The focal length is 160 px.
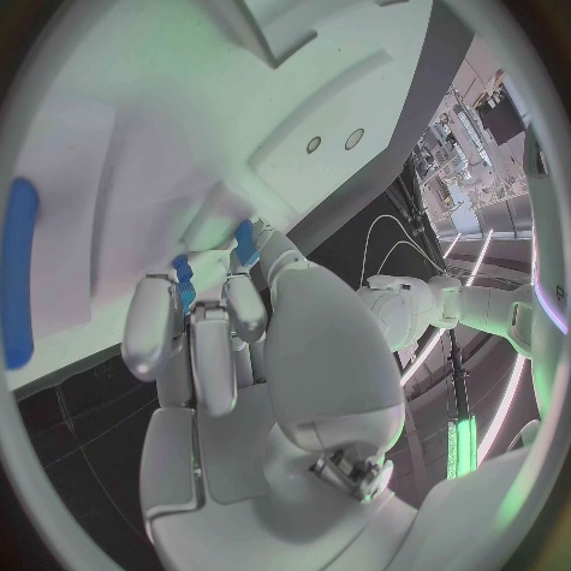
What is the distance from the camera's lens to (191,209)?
8.6 centimetres

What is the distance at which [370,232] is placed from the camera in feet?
1.918

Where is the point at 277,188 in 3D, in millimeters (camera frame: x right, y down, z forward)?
(-6, -61, 117)

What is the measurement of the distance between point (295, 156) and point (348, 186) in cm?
18.6

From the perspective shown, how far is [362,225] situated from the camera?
1.915 feet

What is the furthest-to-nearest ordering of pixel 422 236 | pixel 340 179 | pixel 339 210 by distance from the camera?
pixel 422 236
pixel 339 210
pixel 340 179

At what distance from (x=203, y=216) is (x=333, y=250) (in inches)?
23.53

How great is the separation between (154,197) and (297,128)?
0.083 meters

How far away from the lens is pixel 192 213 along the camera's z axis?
8.9cm

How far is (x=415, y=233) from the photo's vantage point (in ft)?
1.727

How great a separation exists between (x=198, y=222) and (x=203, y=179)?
2.8cm

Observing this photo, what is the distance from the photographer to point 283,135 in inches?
3.09

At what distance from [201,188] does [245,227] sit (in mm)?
50

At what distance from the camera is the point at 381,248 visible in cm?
59.1

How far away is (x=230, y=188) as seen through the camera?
0.091 meters

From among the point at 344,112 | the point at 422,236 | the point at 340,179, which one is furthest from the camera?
the point at 422,236

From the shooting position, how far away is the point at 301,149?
3.71 inches

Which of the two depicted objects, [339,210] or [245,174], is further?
[339,210]

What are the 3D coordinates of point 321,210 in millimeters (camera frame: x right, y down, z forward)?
(63, -103, 265)

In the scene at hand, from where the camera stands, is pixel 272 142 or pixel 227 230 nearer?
pixel 272 142

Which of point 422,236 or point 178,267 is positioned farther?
point 422,236

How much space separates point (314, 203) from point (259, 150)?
0.464 ft

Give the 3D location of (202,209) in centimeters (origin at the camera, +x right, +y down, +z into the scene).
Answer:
(-5.3, -3.9, 9.2)
